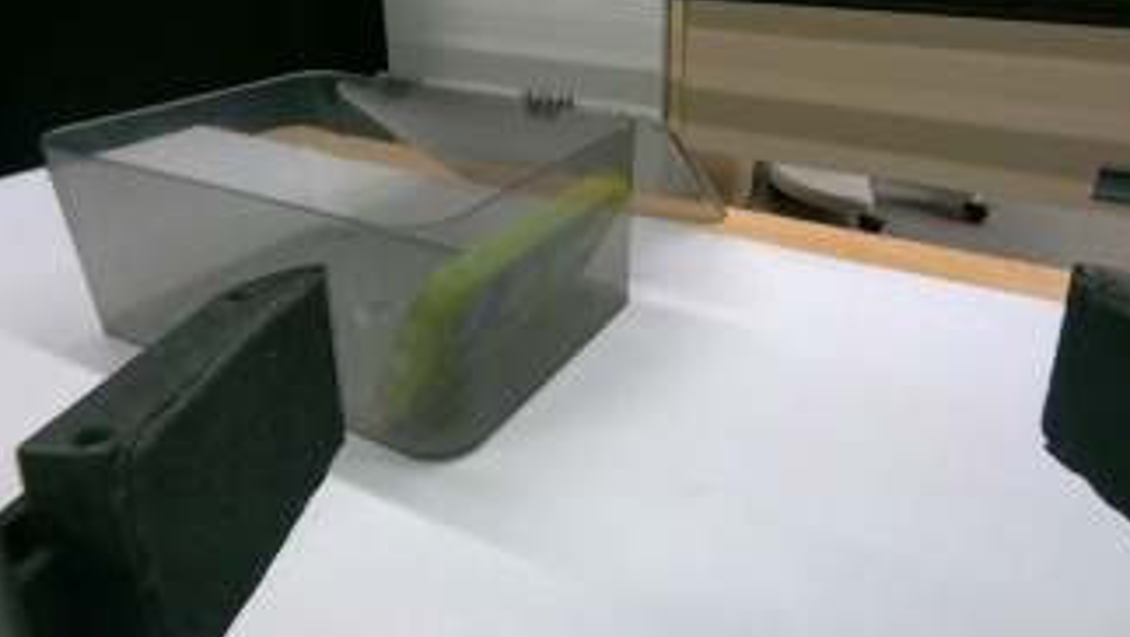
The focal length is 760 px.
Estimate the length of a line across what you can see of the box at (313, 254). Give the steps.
True span: about 26.1 cm
Edges: (64, 220), (625, 298)
Span in the image = sqrt((625 - 64)^2 + (298 - 220)^2) = 566 px
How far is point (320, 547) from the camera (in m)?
0.251
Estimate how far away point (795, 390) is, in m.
0.335
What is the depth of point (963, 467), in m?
0.289
